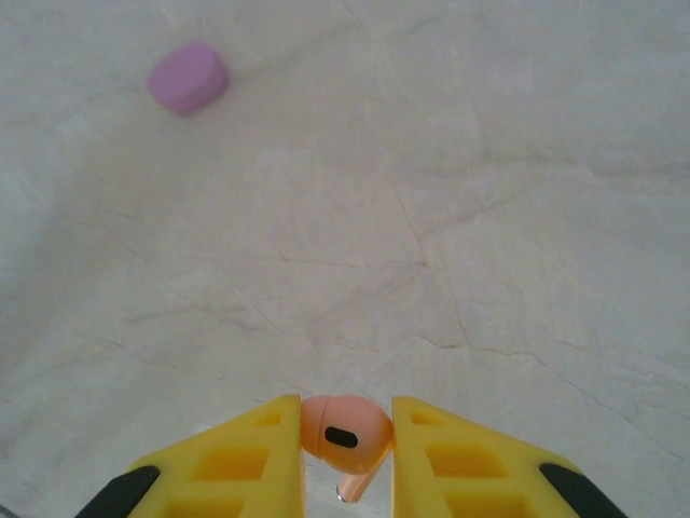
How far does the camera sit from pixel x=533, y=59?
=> about 27.5 cm
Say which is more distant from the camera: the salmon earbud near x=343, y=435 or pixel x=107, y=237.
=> pixel x=107, y=237
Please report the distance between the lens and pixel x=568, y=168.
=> about 26.0 cm
